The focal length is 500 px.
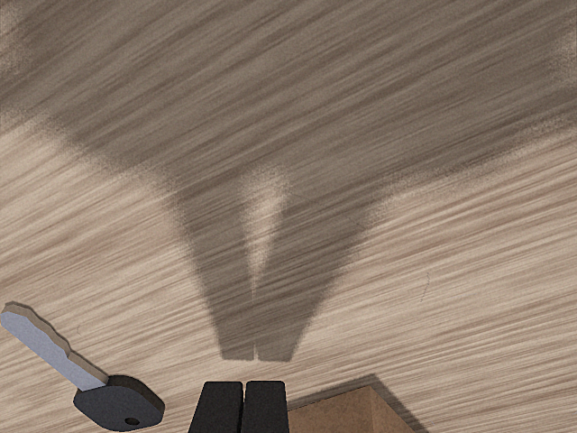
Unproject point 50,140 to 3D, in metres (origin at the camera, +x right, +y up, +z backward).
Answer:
(-0.040, 0.013, -0.084)

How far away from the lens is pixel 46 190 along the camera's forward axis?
91 millimetres

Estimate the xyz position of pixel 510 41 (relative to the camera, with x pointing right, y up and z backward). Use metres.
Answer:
(0.031, 0.025, -0.071)

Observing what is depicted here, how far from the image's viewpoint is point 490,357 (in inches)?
4.55

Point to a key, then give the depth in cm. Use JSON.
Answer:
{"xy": [94, 387], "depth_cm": 12.6}

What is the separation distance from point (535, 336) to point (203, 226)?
0.08 m

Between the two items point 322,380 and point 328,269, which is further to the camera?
point 322,380

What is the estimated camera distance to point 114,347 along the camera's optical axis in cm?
12.0

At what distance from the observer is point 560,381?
0.12 metres

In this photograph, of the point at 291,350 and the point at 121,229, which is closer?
the point at 121,229

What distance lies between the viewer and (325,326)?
0.11 meters

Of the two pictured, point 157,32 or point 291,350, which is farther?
point 291,350

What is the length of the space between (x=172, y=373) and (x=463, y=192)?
0.08 m

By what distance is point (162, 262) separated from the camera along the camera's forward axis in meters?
0.10

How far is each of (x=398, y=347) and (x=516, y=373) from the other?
30 millimetres

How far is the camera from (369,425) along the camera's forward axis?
116mm

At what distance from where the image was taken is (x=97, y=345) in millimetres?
119

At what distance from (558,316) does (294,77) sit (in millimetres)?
76
